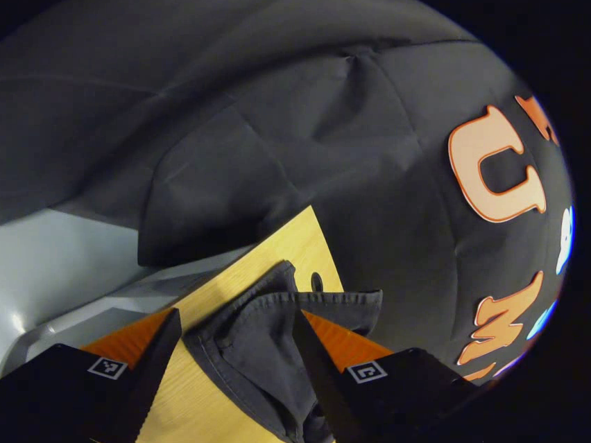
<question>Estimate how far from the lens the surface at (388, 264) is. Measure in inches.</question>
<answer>~23.1 inches</answer>
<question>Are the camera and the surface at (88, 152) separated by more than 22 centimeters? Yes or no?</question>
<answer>Yes</answer>
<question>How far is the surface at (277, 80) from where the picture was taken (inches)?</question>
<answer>~15.8 inches</answer>
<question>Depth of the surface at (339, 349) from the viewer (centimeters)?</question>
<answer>~9.8 centimeters</answer>
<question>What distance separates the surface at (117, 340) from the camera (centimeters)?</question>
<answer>~7.3 centimeters</answer>
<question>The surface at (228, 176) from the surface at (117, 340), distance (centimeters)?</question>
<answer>~56.6 centimeters</answer>
